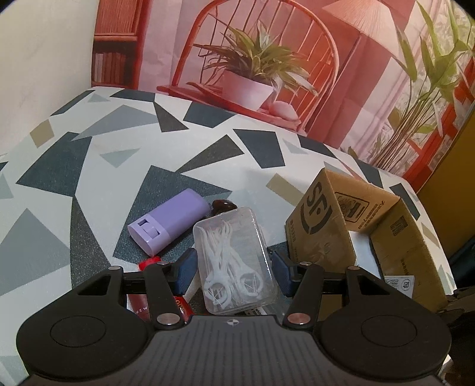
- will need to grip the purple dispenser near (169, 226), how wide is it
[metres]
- around 0.04 m
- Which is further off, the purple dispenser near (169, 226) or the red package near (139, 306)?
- the purple dispenser
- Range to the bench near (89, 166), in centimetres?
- around 25 cm
